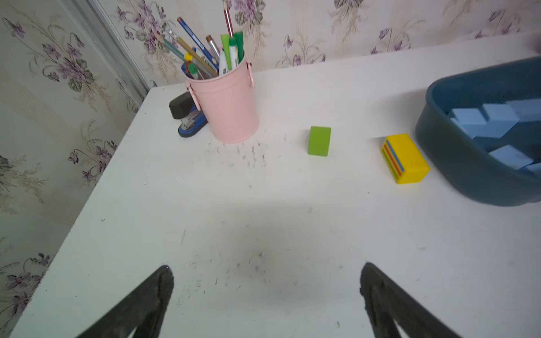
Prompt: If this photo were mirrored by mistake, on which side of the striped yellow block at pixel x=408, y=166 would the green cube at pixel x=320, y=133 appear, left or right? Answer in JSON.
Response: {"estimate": "right"}

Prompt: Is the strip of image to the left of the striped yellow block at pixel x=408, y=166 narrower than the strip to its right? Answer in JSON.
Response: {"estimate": "no"}

